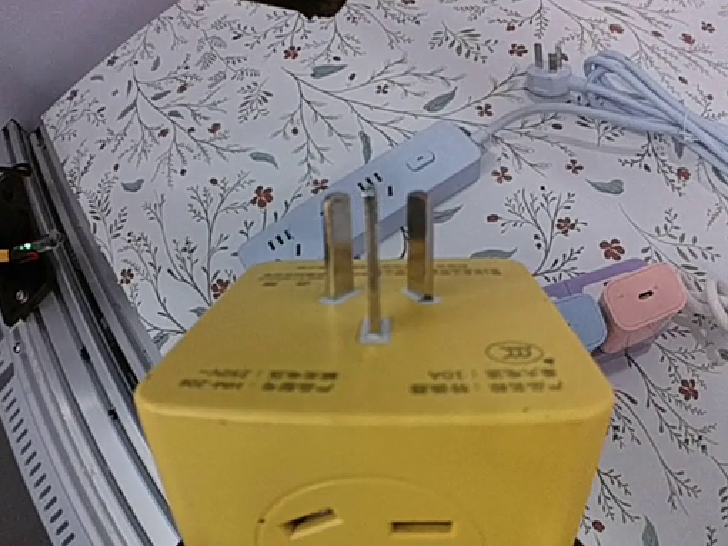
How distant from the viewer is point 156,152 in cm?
41.3

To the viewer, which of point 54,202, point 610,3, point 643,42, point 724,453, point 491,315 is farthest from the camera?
point 54,202

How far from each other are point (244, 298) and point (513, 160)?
0.969 ft

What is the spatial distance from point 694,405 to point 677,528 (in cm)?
7.6

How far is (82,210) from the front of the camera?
1.334 ft

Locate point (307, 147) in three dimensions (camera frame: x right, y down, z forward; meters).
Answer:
(-0.045, -0.099, 0.376)

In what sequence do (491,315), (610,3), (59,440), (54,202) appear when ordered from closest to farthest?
(491,315) → (59,440) → (610,3) → (54,202)

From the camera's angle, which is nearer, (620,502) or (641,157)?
(620,502)

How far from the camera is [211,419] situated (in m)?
0.051

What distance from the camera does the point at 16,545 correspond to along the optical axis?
28.6 cm

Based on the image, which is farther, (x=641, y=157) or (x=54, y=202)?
(x=54, y=202)

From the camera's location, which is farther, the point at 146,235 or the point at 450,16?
the point at 450,16

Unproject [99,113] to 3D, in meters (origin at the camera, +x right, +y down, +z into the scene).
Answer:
(-0.290, -0.175, 0.461)

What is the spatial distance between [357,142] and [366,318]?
31.3 centimetres

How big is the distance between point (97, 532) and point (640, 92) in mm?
519

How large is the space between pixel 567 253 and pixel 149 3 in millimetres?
580

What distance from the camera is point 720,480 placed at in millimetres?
222

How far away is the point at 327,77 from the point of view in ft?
1.324

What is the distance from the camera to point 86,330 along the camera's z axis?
35.4 cm

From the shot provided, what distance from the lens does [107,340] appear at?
348 millimetres

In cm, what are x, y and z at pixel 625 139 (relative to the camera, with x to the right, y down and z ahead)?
(19.8, -10.2, 32.4)

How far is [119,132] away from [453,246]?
352mm

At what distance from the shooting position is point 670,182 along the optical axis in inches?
11.95
